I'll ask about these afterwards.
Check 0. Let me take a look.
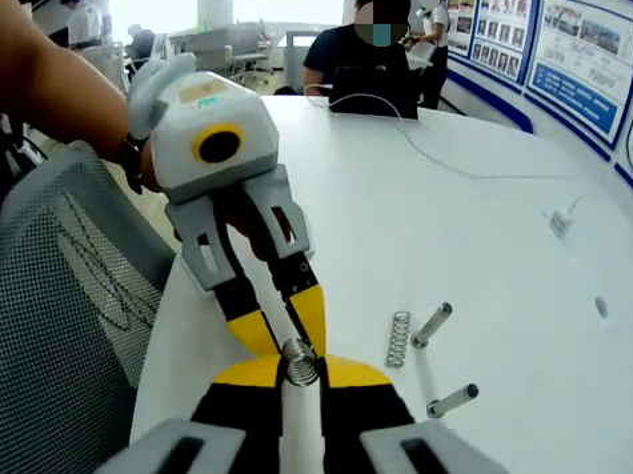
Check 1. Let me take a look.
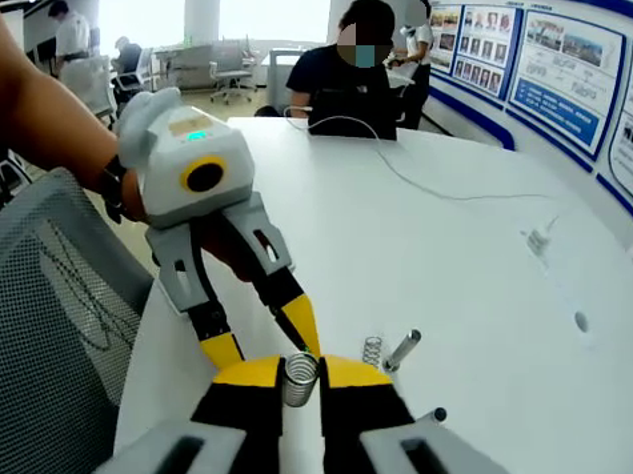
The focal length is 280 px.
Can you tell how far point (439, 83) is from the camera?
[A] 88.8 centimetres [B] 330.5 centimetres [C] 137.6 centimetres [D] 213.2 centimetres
B
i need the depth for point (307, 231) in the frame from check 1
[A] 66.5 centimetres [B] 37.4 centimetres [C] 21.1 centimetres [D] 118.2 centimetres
B
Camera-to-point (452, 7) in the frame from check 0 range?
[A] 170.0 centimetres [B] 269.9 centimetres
B
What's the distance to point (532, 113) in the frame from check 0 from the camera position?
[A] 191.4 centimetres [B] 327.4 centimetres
A
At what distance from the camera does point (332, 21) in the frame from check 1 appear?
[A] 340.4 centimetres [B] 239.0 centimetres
A
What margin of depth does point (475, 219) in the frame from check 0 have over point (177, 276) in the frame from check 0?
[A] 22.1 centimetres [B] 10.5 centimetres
B
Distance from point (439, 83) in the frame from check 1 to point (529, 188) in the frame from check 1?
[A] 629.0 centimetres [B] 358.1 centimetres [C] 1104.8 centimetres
B
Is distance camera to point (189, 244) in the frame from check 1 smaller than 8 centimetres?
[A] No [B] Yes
A
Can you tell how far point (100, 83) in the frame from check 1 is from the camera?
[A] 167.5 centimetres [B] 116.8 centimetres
A
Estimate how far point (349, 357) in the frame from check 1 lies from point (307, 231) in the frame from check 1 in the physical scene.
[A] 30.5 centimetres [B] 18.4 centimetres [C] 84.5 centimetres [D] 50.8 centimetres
B
